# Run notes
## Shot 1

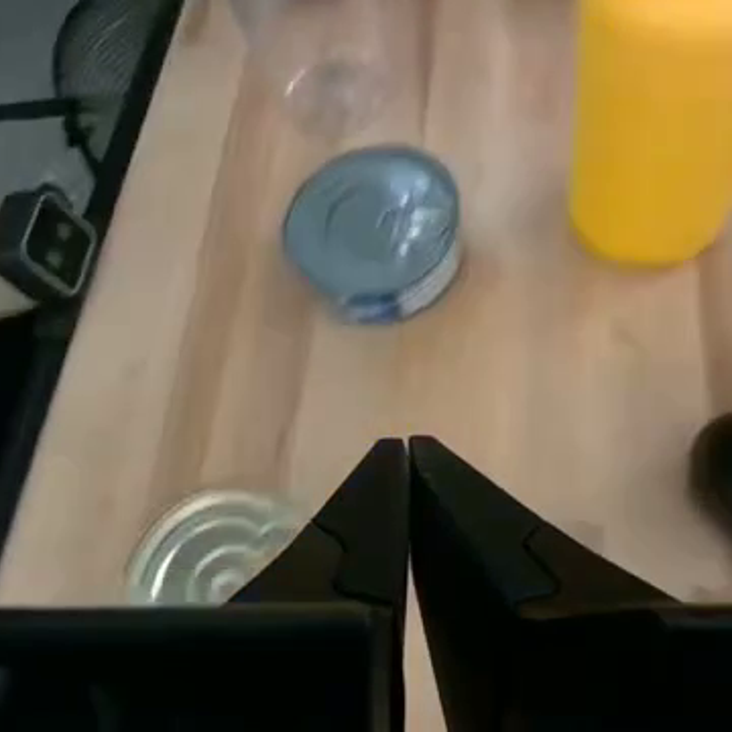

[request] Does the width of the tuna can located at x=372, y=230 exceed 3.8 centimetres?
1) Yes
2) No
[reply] 1) Yes
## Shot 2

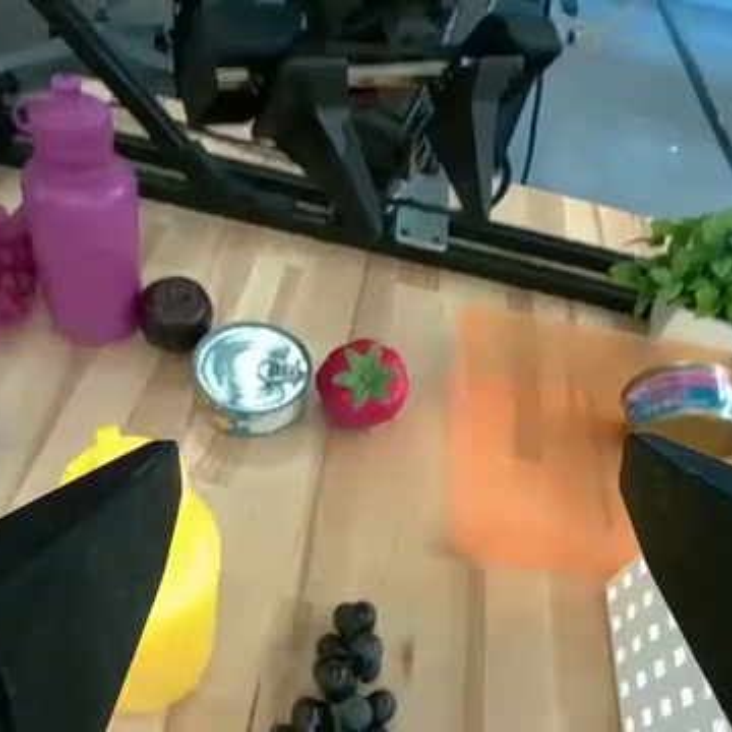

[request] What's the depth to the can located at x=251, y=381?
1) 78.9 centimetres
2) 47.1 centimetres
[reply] 2) 47.1 centimetres
